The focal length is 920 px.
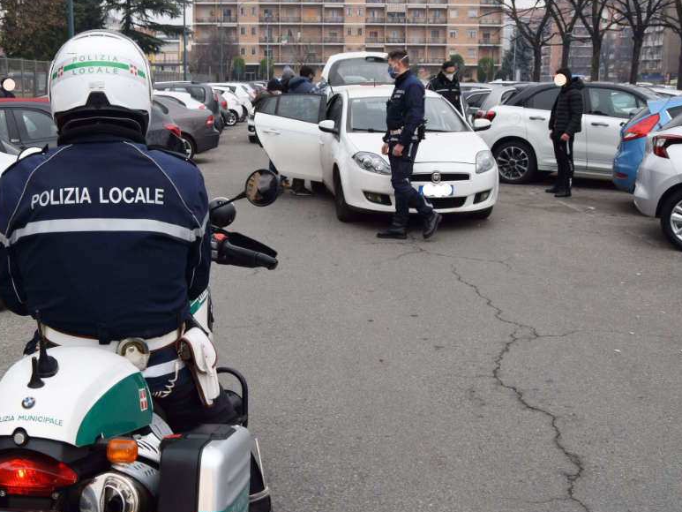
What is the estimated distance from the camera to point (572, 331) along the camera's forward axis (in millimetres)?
6716

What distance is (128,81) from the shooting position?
2614mm

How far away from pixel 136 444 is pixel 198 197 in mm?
776

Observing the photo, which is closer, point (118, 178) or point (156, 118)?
point (118, 178)

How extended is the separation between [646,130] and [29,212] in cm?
1081

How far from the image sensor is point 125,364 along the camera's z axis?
7.35 ft

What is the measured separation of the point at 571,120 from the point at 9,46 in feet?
120

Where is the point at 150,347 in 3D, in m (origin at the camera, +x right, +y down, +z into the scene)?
(-0.53, 0.25, 2.53)

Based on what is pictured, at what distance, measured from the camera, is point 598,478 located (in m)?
4.25

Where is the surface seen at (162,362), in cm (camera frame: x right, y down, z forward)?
(-50, 30, 256)

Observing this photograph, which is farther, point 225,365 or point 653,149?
point 653,149

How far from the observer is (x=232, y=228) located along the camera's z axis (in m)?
10.4

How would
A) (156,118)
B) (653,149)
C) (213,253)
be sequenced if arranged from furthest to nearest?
(156,118), (653,149), (213,253)

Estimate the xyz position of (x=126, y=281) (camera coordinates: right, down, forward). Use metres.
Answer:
(-0.57, 0.07, 2.41)

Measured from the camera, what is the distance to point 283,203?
1314 cm

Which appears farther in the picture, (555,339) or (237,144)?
(237,144)

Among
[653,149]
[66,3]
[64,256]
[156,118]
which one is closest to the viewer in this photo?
[64,256]

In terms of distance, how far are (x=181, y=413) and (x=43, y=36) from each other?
5386 cm

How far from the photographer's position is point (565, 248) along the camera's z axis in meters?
9.99

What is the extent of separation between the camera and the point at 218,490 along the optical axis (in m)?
2.10

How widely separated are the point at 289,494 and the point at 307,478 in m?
0.18

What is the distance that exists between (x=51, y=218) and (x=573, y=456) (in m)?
3.00

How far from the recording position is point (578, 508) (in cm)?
395
